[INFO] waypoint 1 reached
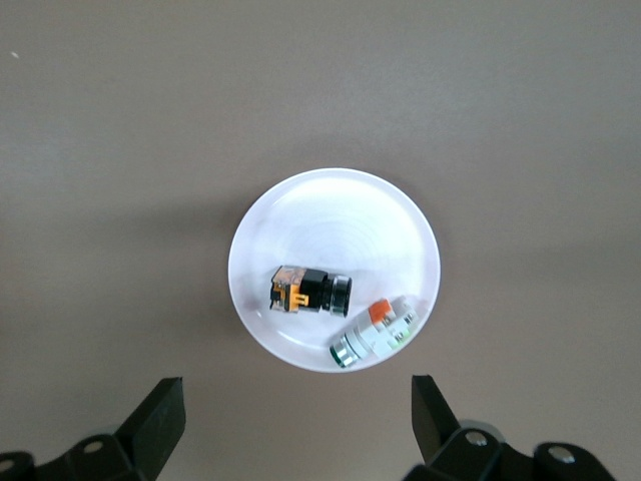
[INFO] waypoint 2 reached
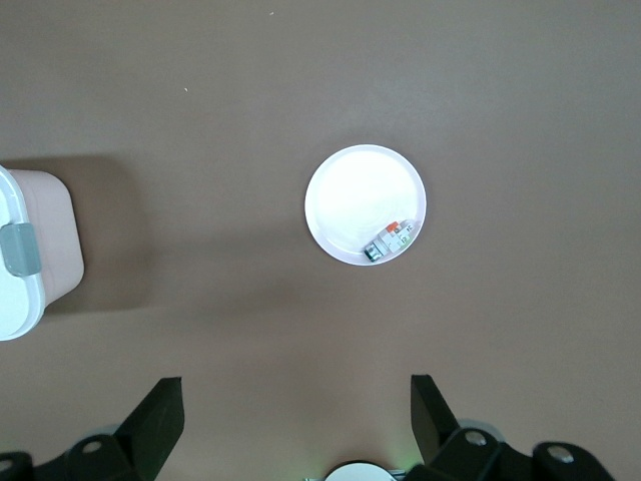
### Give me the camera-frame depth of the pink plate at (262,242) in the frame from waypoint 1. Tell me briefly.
Roughly 34.6 cm.

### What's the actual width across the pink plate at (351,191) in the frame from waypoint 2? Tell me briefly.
That'd be about 18.5 cm.

